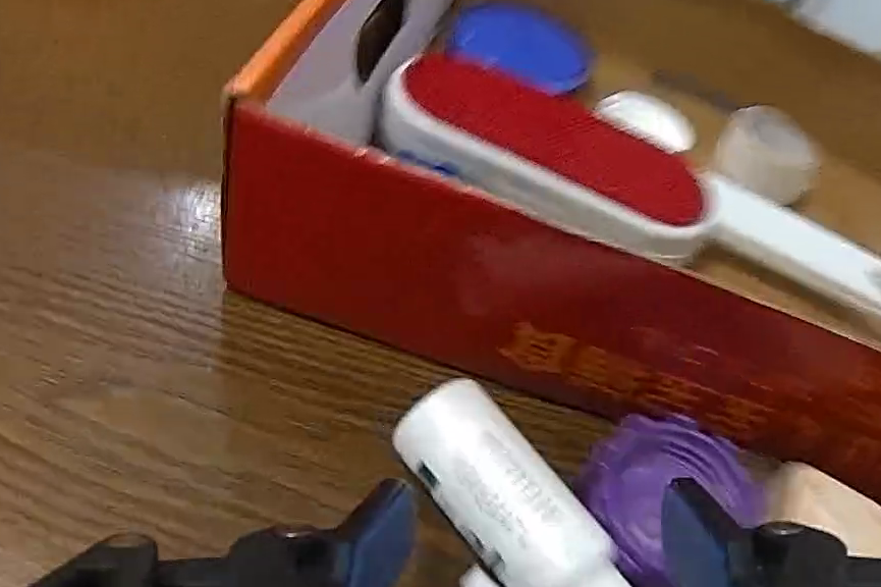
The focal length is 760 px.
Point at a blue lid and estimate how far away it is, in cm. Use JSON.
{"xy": [522, 42], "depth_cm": 33.1}
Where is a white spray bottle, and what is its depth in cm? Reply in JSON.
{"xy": [522, 526], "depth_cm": 17.4}
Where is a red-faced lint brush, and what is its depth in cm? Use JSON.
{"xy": [579, 169], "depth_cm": 26.2}
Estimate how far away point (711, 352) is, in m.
0.199
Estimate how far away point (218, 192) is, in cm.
23.9
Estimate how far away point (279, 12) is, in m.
0.316
